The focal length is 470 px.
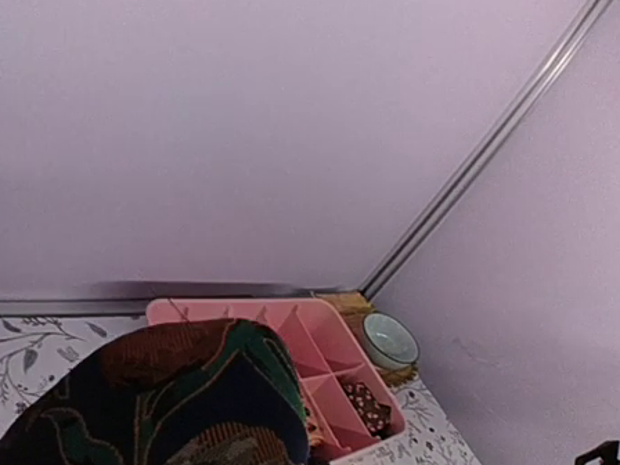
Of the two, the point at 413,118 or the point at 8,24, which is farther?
the point at 413,118

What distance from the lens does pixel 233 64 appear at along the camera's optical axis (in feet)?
1.44

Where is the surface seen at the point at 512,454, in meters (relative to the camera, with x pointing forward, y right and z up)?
(0.752, 0.377, -0.408)

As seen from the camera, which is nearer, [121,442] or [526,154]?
[121,442]

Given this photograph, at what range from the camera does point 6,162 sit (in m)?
0.37

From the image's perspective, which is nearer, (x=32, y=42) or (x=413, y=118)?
(x=32, y=42)

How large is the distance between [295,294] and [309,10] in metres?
0.51

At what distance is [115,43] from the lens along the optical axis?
0.36m

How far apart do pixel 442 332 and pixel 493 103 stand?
44.0 centimetres

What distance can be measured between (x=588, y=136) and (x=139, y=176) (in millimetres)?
712

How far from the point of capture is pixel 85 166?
0.42 meters

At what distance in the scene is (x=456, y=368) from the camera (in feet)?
2.80

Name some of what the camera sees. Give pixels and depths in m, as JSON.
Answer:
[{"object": "pale bowl", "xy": [390, 339], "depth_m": 0.786}]

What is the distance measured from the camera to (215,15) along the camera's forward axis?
0.39 meters

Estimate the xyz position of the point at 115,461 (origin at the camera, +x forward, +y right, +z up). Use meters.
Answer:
(0.072, -0.034, -0.040)

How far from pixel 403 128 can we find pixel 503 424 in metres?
0.56

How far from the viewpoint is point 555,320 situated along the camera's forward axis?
2.405 feet

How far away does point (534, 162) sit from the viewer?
0.78 meters
